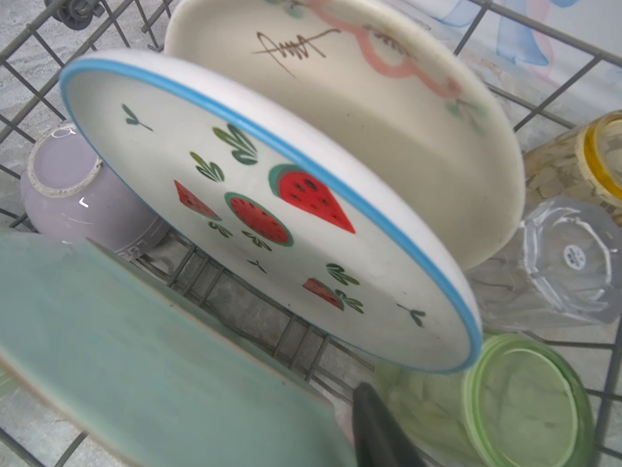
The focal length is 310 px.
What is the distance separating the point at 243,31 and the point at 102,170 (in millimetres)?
143

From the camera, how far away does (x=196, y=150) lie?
10.8 cm

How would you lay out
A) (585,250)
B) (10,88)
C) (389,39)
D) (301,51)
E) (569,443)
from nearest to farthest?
(389,39) < (301,51) < (569,443) < (585,250) < (10,88)

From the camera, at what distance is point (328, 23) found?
99mm

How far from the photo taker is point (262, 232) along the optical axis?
5.48 inches

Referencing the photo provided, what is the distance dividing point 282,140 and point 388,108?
6.5 centimetres

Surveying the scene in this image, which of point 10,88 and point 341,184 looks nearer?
point 341,184

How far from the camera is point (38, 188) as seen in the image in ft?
0.607

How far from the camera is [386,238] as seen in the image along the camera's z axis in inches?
3.45

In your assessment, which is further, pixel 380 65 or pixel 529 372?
pixel 529 372

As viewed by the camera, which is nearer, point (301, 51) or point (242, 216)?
point (301, 51)

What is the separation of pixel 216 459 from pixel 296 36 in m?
0.121

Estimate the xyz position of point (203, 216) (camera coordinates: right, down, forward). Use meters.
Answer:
(-0.056, -0.008, 0.152)

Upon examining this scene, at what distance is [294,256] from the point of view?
0.460 feet

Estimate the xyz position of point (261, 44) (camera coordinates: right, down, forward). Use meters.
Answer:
(-0.020, -0.070, 0.116)

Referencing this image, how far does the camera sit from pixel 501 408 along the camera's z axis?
156 millimetres

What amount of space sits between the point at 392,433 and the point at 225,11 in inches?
5.32

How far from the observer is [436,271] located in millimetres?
84

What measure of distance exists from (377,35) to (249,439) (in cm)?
10.8

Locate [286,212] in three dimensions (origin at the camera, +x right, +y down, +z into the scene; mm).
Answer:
(-10, -7, 115)

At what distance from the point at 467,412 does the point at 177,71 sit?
0.177 metres

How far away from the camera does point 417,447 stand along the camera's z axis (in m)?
0.231

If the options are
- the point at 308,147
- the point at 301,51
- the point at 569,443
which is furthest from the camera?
the point at 569,443
